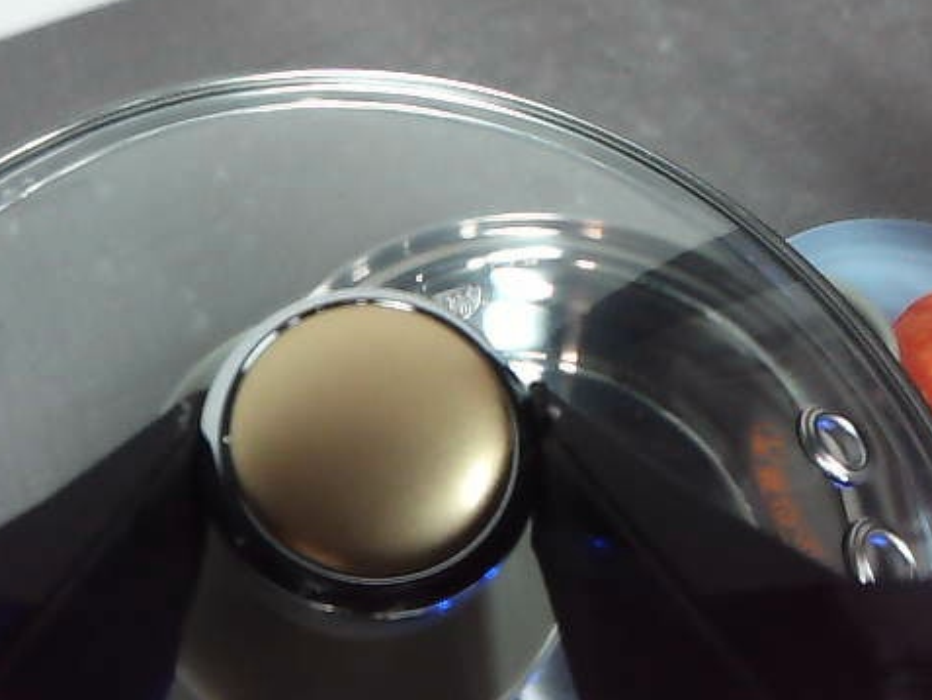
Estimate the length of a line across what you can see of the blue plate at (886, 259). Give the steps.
Real size ≈ 5.7 cm
Opposite edges: (883, 219), (883, 313)
Size in pixels = 313 − 219 = 94 px
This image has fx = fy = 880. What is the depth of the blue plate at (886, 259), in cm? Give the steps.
Distance from the camera = focal length × real size ÷ size in pixels = 880 × 5.7 ÷ 94 = 53.4 cm
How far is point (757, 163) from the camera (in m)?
0.58
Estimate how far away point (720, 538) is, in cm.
8.6
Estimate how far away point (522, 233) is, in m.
0.19
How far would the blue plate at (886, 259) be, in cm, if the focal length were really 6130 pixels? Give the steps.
Distance from the camera = focal length × real size ÷ size in pixels = 6130 × 5.7 ÷ 94 = 371.7 cm
